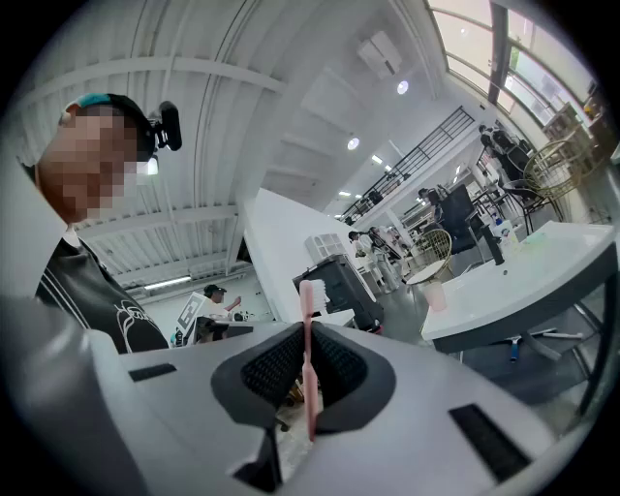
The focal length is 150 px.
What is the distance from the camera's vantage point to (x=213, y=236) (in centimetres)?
270.8

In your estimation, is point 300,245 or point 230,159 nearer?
point 230,159

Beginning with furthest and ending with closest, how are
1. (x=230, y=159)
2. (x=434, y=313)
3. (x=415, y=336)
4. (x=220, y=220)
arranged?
1. (x=220, y=220)
2. (x=230, y=159)
3. (x=415, y=336)
4. (x=434, y=313)

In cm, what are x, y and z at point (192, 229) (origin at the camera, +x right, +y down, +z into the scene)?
(-212.6, -37.0, 221.1)

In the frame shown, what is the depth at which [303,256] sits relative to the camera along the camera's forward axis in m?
3.121

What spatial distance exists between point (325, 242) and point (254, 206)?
197.7 cm

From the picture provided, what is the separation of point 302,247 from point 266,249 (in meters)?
1.550

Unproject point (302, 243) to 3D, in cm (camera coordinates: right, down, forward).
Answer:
(-17.0, -13.4, 332.0)

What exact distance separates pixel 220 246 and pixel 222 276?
1.495 meters

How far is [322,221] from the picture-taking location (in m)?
4.249

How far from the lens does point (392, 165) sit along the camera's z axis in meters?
4.864

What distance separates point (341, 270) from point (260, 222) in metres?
1.224

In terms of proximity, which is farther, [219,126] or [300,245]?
[300,245]

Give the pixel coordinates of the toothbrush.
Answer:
(310, 369)

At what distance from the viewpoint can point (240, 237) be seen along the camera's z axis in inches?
108.49

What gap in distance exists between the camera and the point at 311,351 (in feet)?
0.319

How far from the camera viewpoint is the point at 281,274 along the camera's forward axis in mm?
1689

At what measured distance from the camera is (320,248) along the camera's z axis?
3253 mm
